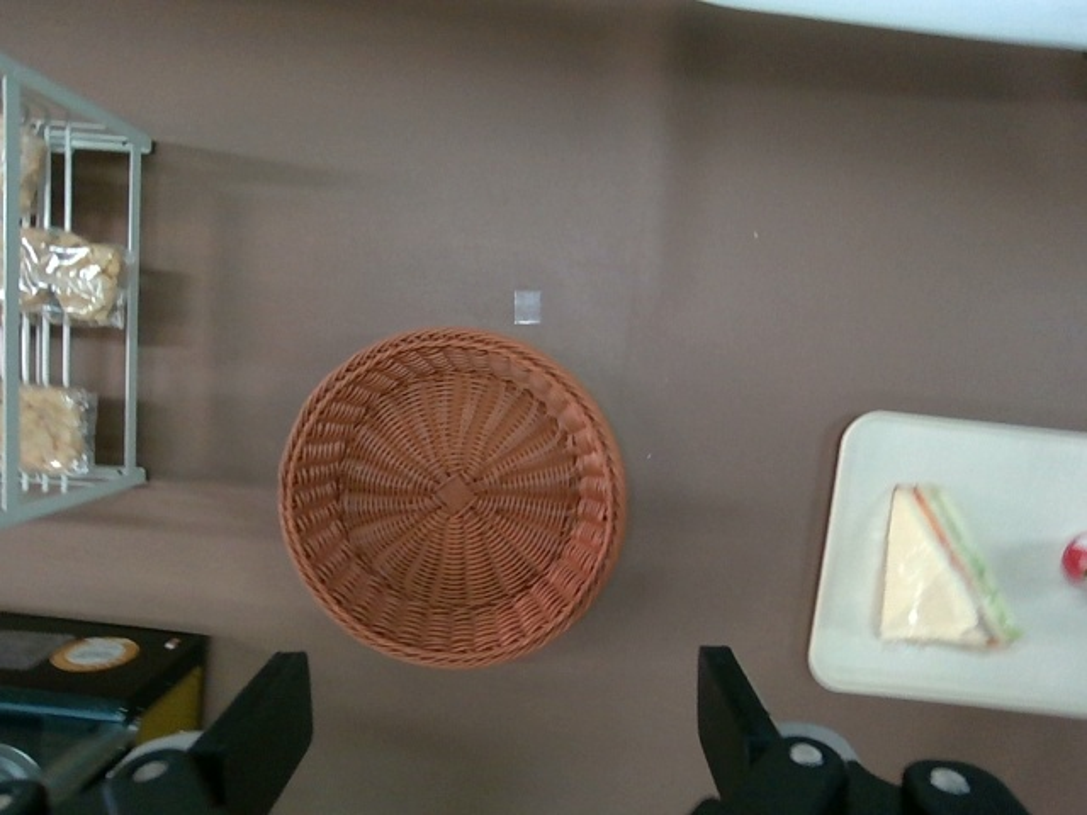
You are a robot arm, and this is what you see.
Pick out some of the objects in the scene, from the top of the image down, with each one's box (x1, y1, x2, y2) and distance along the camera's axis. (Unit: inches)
1. light blue metal rack: [0, 53, 153, 528], 21.4 in
2. plastic-wrapped bread: [0, 115, 49, 216], 20.9 in
3. plastic-wrapped bread: [22, 228, 126, 326], 19.8 in
4. round brown wicker basket: [280, 328, 625, 667], 23.7 in
5. plastic-wrapped bread: [20, 385, 97, 475], 20.1 in
6. white rectangular tray: [808, 411, 1087, 718], 24.1 in
7. black box: [0, 613, 207, 801], 19.7 in

